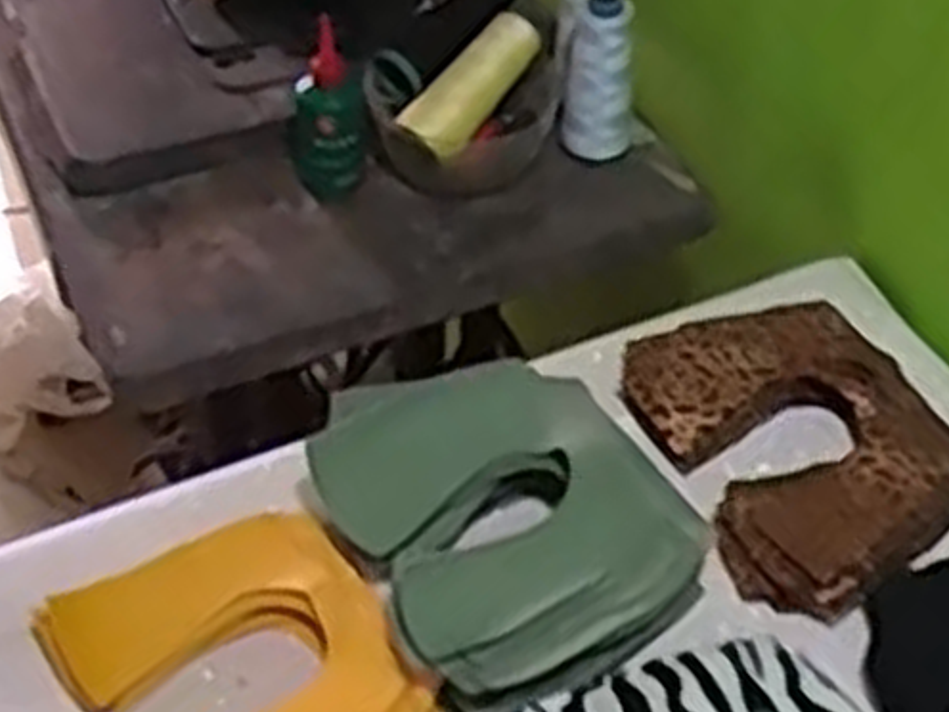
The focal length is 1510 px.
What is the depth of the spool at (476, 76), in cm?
96.0
